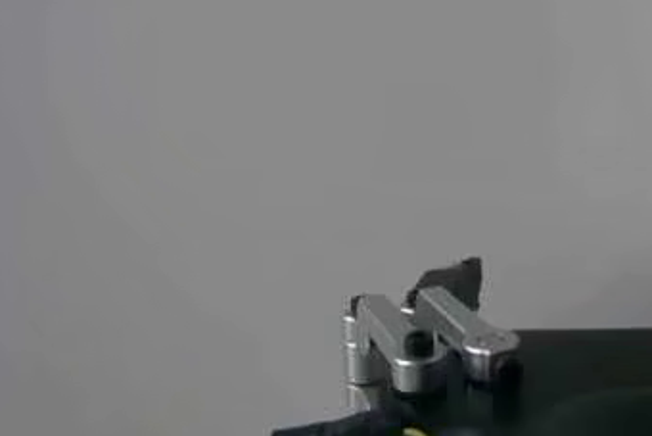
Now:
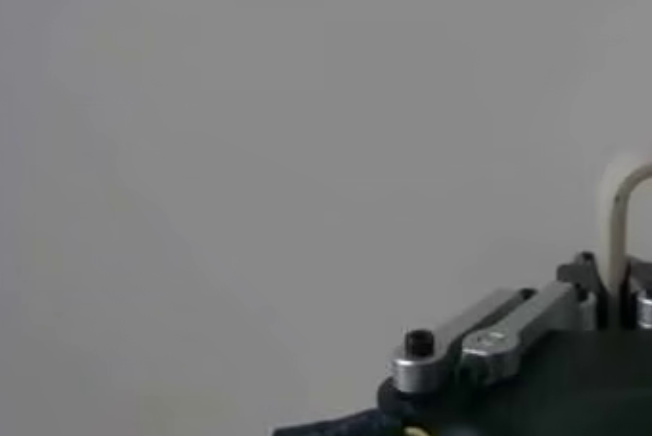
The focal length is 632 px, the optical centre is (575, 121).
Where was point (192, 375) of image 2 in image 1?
[223, 381]
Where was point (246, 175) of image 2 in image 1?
[277, 198]
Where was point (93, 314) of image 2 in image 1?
[136, 328]
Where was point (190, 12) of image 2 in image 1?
[233, 61]
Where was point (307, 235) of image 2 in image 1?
[329, 248]
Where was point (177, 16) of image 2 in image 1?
[222, 65]
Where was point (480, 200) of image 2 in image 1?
[477, 211]
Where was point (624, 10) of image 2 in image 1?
[590, 49]
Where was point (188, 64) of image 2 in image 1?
[230, 104]
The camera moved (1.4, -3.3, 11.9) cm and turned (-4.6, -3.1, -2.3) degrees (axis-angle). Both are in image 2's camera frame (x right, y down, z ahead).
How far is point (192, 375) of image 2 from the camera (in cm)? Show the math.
Match in image 1: (223, 381)
Lens distortion: small
Corrected for the turn = (223, 381) rotated by (4.6, 3.1, 2.3) degrees = (267, 304)
Parallax in x = 267 - 192 = 75 px
Pixels from centre = 267 - 575 = -308 px
Depth = (focal length × move right - pixels from centre × move ahead) / parallax = (632 × 1.4 - (-308) × 11.9) / 75 = (884.8 - (-3665.2)) / 75 = 4550 / 75 = 60.7 cm
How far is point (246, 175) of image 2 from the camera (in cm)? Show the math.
Match in image 1: (277, 198)
Lens distortion: small
Corrected for the turn = (277, 198) rotated by (4.6, 3.1, 2.3) degrees = (318, 135)
Parallax in x = 318 - 246 = 72 px
Pixels from centre = 318 - 575 = -257 px
Depth = (focal length × move right - pixels from centre × move ahead) / parallax = (632 × 1.4 - (-257) × 11.9) / 72 = (884.8 - (-3058.3)) / 72 = 3943.1 / 72 = 54.8 cm
